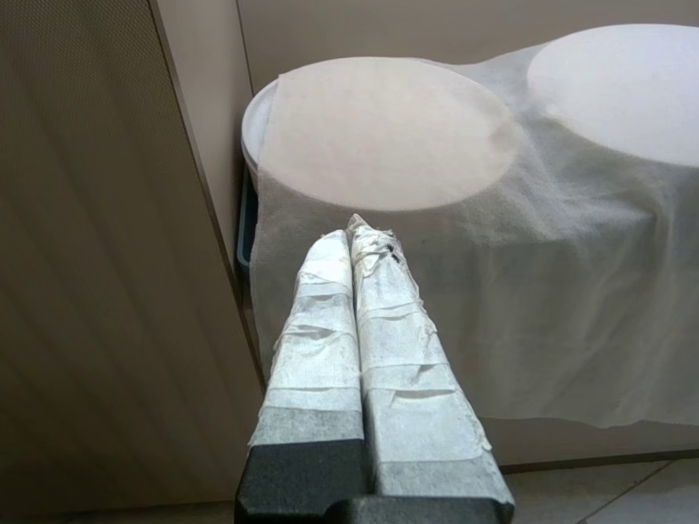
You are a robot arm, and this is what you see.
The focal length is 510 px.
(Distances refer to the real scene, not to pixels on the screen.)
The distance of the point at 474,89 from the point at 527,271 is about 19.2cm.
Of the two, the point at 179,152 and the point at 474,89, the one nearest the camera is the point at 179,152.
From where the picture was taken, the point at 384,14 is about 59.4cm away.
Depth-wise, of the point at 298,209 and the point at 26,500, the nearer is the point at 298,209.
